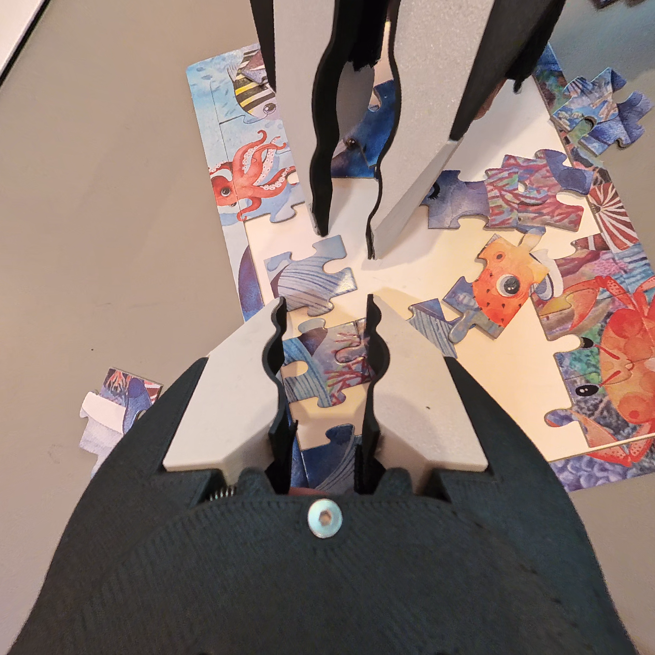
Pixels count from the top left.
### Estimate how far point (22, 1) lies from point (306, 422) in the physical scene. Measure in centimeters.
~35.3 cm

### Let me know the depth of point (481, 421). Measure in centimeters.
Close to 7.1 cm.

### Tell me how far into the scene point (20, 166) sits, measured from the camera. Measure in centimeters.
Estimated at 18.3 cm.

